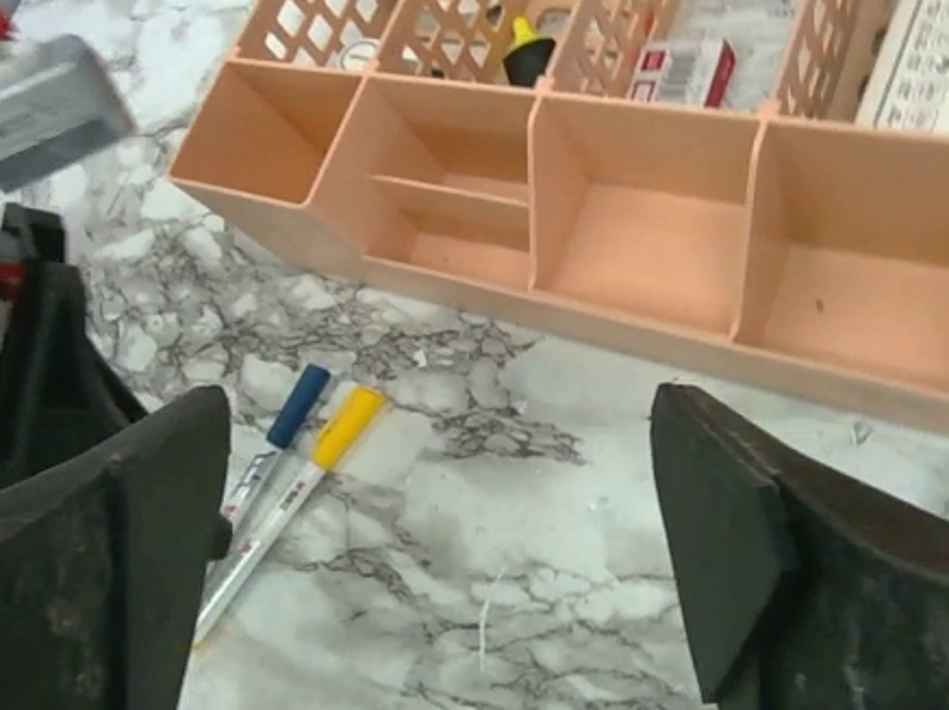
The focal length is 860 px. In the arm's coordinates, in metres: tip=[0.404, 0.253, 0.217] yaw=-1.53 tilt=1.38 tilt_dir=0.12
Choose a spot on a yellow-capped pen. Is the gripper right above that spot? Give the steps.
Yellow-capped pen: pixel (361, 407)
Going straight down, the gripper lands at: (672, 577)
Offset right in the image ≈ -0.127 m
Offset up in the image ≈ 0.081 m
Image right, in the arm's axes = (cos(yaw), sin(yaw)) = (cos(-1.53), sin(-1.53)) = (0.041, -0.999)
Image up, in the arm's axes = (-sin(yaw), cos(yaw)) = (0.999, 0.041)
Move = offset right * image right + offset up * image up = -0.127 * (0.041, -0.999) + 0.081 * (0.999, 0.041) = (0.076, 0.130) m
Goal = tip + move = (0.404, 0.253) + (0.076, 0.130) = (0.480, 0.383) m
Distance to move = sqrt(0.076^2 + 0.130^2) = 0.151 m
Lined up (within 0.02 m)? 0.151 >= 0.02, so no
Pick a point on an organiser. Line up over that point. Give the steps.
Organiser: pixel (787, 248)
Going straight down, the gripper lands at: (672, 577)
Offset right in the image ≈ 0.062 m
Offset up in the image ≈ 0.117 m
Image right, in the arm's axes = (cos(yaw), sin(yaw)) = (cos(-1.53), sin(-1.53)) = (0.041, -0.999)
Image up, in the arm's axes = (-sin(yaw), cos(yaw)) = (0.999, 0.041)
Move = offset right * image right + offset up * image up = 0.062 * (0.041, -0.999) + 0.117 * (0.999, 0.041) = (0.119, -0.057) m
Goal = tip + move = (0.404, 0.253) + (0.119, -0.057) = (0.523, 0.196) m
Distance to move = sqrt(0.119^2 + (-0.057)^2) = 0.132 m
Already lined up (within 0.02 m)? 0.132 >= 0.02, so no
